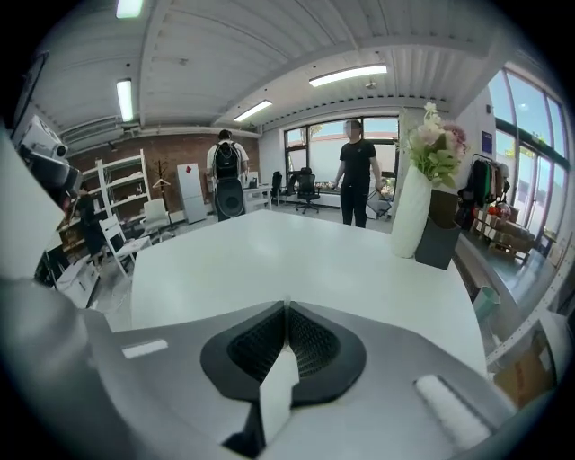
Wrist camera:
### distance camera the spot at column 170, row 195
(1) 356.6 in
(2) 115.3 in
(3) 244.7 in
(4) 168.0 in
(2) 115.3 in

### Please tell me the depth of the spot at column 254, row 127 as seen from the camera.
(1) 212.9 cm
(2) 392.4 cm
(2) 392.4 cm

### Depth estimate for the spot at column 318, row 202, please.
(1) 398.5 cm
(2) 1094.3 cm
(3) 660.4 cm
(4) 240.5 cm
(1) 398.5 cm

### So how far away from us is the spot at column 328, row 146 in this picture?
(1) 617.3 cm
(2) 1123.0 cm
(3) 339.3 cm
(3) 339.3 cm

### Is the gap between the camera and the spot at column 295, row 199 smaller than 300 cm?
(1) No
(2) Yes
(1) No

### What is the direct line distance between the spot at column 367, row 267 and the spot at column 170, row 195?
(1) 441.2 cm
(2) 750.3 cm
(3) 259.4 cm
(1) 441.2 cm

